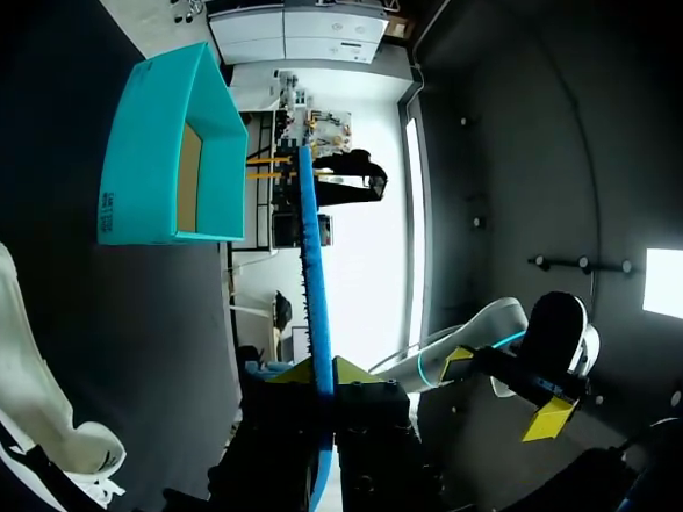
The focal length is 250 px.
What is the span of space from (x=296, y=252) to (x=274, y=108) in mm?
1781

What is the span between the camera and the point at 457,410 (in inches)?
115.62

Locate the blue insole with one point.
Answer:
[313,246]

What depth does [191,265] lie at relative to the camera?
1.752ft

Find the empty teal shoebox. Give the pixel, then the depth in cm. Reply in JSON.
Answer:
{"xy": [146, 153], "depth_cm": 21.0}

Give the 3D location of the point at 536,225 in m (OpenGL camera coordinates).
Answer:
(1.974, 0.321, -1.895)

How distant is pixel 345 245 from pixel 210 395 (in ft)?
8.729

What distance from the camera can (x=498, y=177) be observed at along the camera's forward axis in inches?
94.02

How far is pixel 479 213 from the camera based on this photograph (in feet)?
9.265

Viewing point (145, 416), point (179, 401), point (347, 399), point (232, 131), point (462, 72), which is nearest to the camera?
point (347, 399)

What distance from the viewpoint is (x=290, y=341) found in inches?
116.75

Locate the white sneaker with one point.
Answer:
(16, 362)

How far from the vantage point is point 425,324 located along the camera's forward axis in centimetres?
302.8

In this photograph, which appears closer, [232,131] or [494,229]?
[232,131]

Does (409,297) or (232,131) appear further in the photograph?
(409,297)

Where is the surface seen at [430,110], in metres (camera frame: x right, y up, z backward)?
(1.297, 2.086, -2.919)

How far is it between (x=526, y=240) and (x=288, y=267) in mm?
2812

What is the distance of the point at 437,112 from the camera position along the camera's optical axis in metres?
2.936

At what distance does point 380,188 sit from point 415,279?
1.350 m

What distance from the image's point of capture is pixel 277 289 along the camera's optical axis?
118.75 inches
